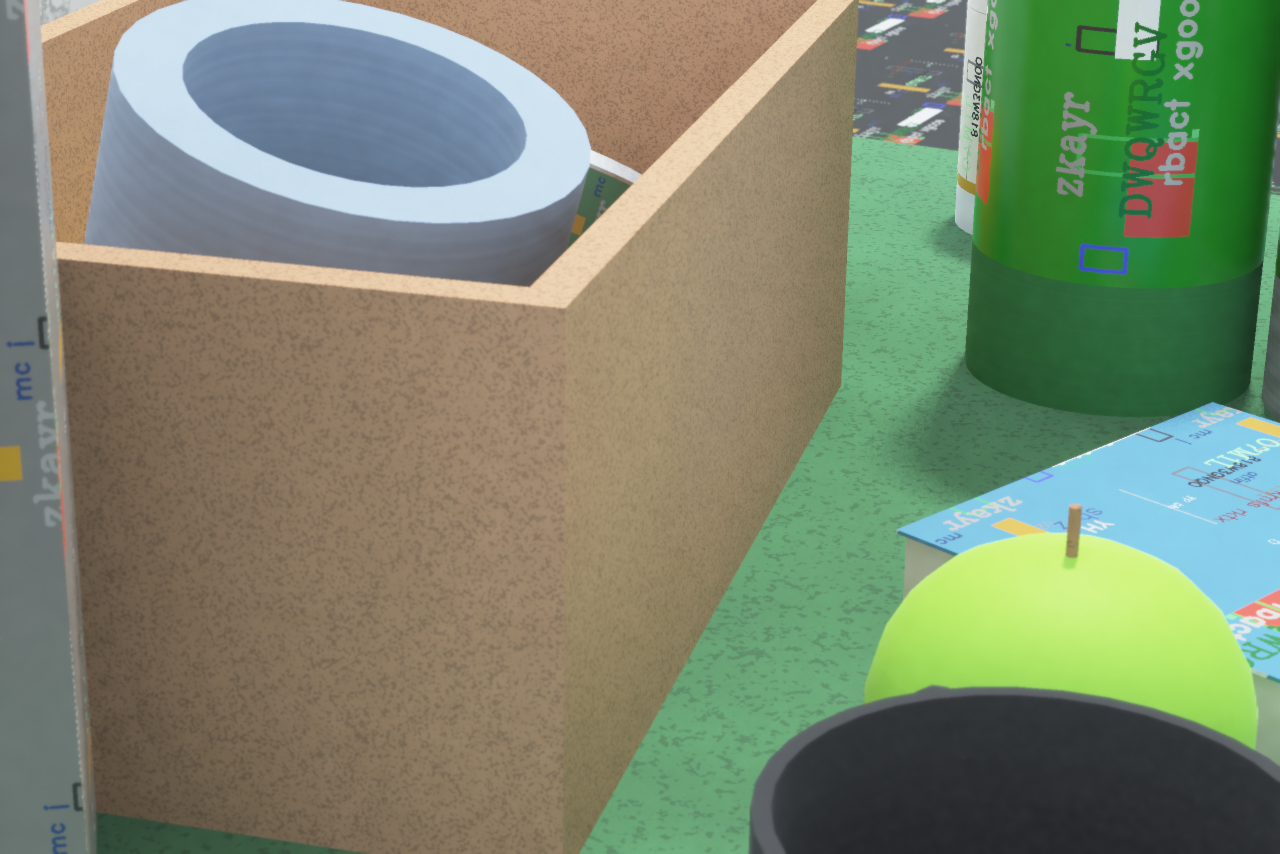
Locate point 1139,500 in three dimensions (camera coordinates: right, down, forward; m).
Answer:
(0.123, 0.018, 0.623)

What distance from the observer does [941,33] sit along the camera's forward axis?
4153 millimetres

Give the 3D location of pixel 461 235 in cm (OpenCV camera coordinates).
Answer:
(-3.7, -3.9, 51.9)

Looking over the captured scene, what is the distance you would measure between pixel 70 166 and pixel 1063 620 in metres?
0.330

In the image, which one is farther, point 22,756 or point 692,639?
point 692,639

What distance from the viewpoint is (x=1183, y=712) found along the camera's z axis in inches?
18.23

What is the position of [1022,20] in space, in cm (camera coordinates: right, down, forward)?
(11.0, -11.7, 73.0)

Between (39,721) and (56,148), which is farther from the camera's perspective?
(56,148)

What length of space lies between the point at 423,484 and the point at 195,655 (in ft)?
0.213

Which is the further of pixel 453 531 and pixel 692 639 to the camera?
pixel 692 639

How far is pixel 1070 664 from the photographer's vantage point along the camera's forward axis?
18.16 inches

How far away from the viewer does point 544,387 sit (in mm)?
466

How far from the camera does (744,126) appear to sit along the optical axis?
59.5 centimetres

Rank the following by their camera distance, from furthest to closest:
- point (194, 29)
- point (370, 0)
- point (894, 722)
1. point (370, 0)
2. point (194, 29)
3. point (894, 722)

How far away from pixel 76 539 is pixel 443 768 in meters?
0.085

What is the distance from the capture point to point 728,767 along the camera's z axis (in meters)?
0.548

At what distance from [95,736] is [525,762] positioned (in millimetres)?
92

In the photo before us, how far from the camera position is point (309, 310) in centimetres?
47.3

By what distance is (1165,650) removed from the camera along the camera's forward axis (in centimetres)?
46.6

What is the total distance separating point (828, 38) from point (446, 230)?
0.678 ft

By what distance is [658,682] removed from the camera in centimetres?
56.8

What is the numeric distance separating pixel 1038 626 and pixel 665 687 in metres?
0.131

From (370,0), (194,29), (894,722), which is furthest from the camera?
(370,0)
